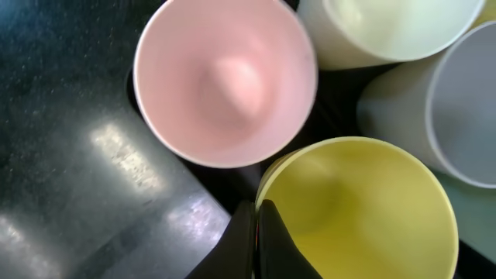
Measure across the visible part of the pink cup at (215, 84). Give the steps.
Actual size: about 7.2 cm
Edge pixels: (133, 84), (316, 84)
Apparent size = 316 - 133 = 183 px
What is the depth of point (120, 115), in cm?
18.5
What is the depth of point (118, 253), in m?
0.191
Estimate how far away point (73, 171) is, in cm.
18.5
